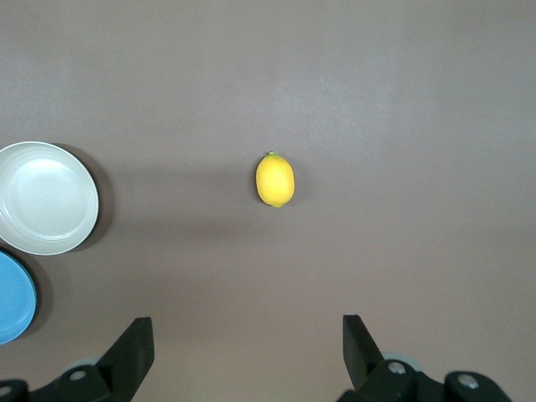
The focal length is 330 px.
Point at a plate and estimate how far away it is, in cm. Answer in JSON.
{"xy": [48, 198], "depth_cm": 56.9}
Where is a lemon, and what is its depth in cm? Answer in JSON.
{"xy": [274, 171], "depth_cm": 52.4}
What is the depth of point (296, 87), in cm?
54.8
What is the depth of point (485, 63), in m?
0.545
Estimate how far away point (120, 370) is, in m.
0.116
